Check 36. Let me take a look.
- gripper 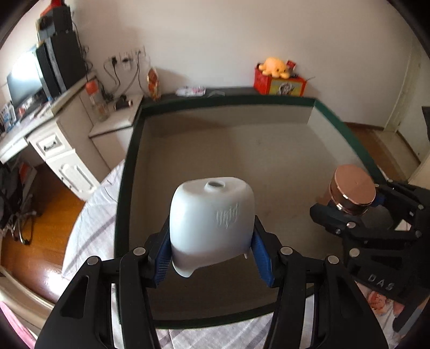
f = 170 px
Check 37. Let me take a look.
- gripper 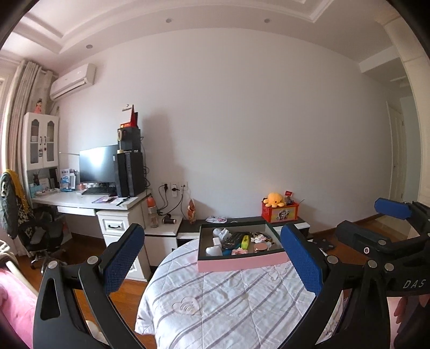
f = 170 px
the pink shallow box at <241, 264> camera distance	0.429m
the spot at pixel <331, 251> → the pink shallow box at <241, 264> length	1.618m
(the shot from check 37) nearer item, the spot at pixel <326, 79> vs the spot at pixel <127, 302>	the spot at pixel <127, 302>
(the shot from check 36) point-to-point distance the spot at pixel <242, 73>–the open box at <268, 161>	1.060m
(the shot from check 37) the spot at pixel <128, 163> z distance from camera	1.192m
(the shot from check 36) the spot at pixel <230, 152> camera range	0.209m
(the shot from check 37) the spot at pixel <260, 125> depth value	1.507m
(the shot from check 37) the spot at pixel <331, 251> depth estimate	1.318m
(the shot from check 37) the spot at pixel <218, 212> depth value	1.593m
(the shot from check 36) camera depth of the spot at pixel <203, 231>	0.080m
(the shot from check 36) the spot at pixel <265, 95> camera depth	0.208m
